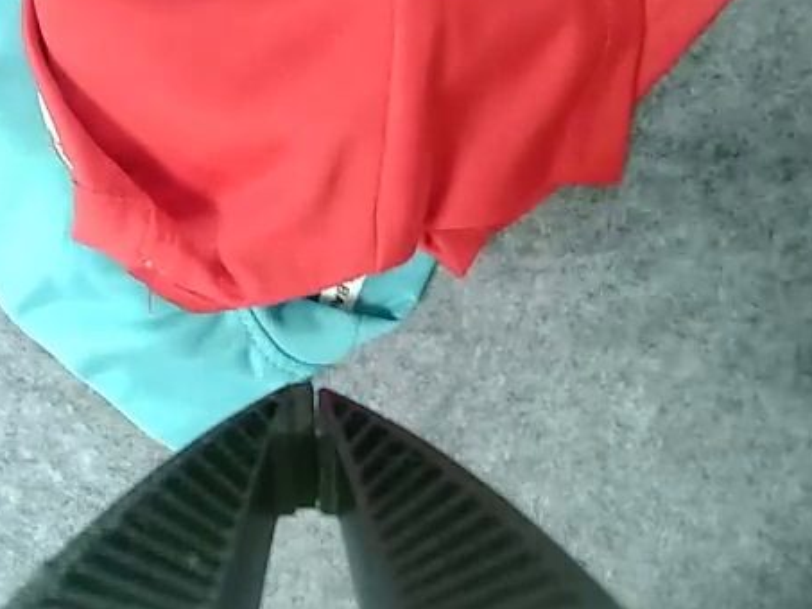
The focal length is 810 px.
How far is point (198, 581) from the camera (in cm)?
8.7
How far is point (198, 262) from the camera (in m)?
0.17
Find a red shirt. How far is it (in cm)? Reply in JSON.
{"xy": [321, 56], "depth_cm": 16.3}
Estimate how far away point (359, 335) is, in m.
0.22
